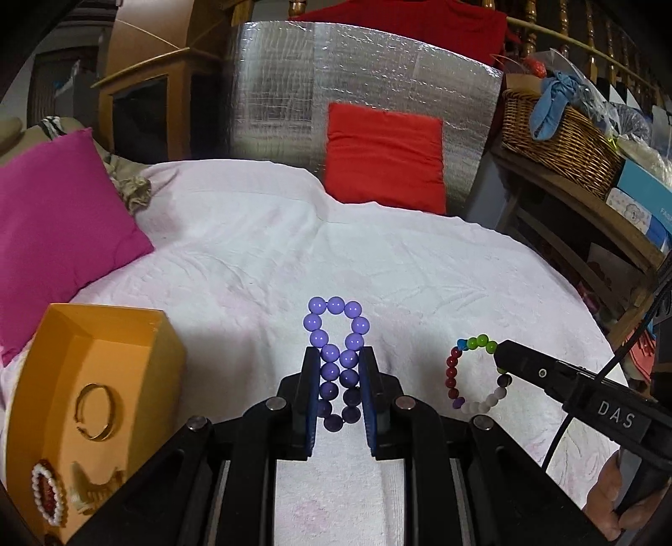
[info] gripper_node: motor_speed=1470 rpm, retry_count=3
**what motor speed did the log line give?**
the log line gave a motor speed of 1470 rpm.

**which is deeper the white bedspread located at <378, 261> or the silver foil panel located at <336, 72>**
I think the silver foil panel.

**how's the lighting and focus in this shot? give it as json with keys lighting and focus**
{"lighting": "fairly bright in the middle, darker at the corners", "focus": "mostly clear"}

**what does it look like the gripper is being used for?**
it seems to be handling beaded bracelets, maybe to put them in the open box with the other jewellery.

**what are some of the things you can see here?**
there's a pink cushion, a red cushion, a white sheet, some beaded bracelets, an open orange-yellow box, a wicker basket and a couple of grippers.

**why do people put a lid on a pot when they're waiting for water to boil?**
the lid keeps heat and steam in, so the water boils faster.

